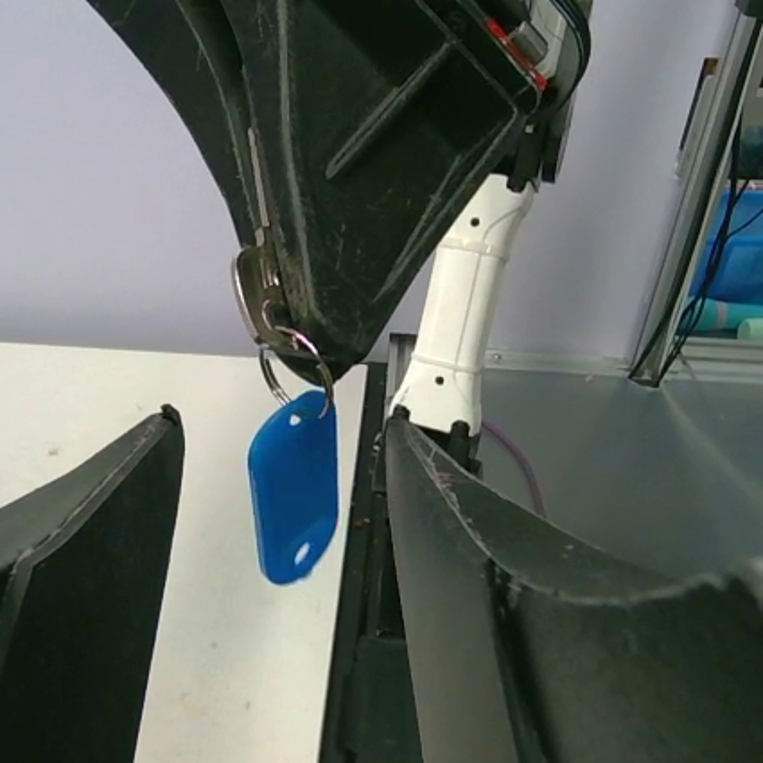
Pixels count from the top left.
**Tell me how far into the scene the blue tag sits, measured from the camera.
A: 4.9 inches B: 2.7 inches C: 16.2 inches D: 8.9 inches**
A: 4.9 inches

